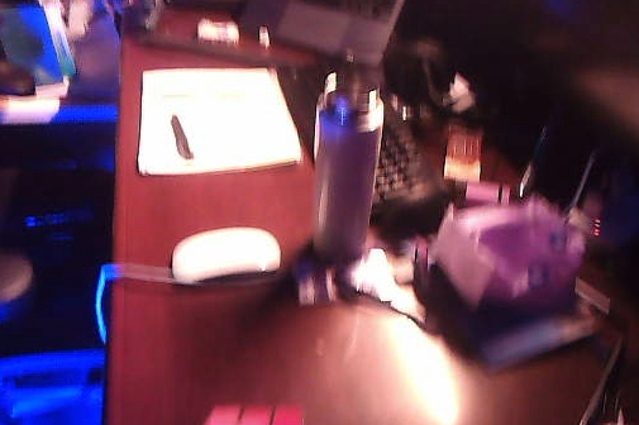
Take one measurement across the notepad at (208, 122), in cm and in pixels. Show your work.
Real span: about 22.3 cm
Edges: (139, 122), (292, 122)
Span in pixels = 292 - 139 = 153 px
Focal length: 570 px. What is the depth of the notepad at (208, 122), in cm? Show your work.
Depth = focal length * real span / span in pixels = 570 * 22.3 / 153 = 83.1 cm
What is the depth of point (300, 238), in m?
0.690
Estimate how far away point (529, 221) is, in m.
0.610
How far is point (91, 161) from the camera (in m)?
1.237
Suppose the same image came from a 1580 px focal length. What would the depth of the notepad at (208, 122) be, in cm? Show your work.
Depth = focal length * real span / span in pixels = 1580 * 22.3 / 153 = 230.3 cm
